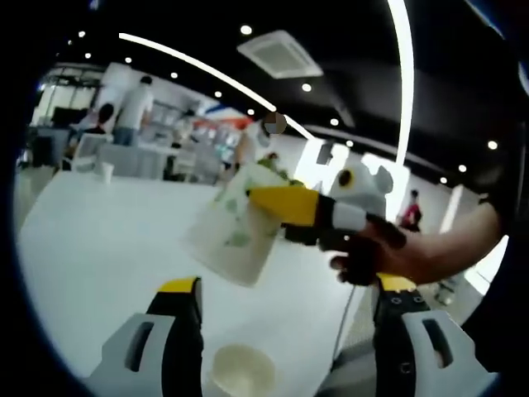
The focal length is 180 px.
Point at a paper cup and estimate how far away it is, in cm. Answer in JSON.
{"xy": [230, 237], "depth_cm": 11.7}
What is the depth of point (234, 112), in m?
5.105
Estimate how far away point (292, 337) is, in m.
0.285
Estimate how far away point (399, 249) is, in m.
0.158
